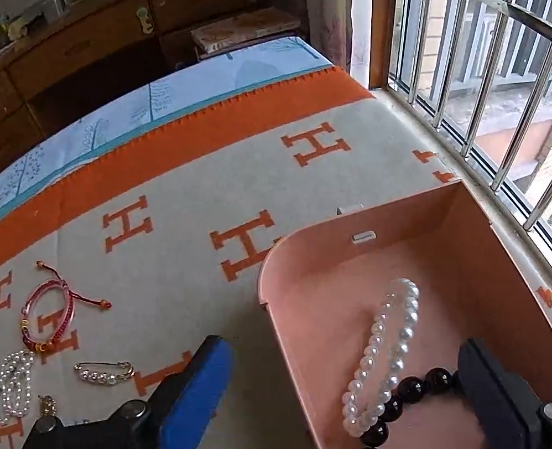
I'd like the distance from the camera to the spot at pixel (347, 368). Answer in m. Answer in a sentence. The spot at pixel (347, 368) lies at roughly 0.168 m from the camera.
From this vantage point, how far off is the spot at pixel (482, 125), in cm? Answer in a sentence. From the lens, the spot at pixel (482, 125) is about 63.1 cm away.
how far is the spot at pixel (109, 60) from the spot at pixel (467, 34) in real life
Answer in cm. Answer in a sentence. The actual distance between the spot at pixel (467, 34) and the spot at pixel (109, 60) is close to 97.0 cm.
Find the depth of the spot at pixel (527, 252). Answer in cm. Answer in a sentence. Measured from the camera, the spot at pixel (527, 252) is 54.8 cm away.
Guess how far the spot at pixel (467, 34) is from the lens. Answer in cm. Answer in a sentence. The camera is separated from the spot at pixel (467, 34) by 55.3 cm.
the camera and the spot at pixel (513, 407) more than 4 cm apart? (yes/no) Yes.
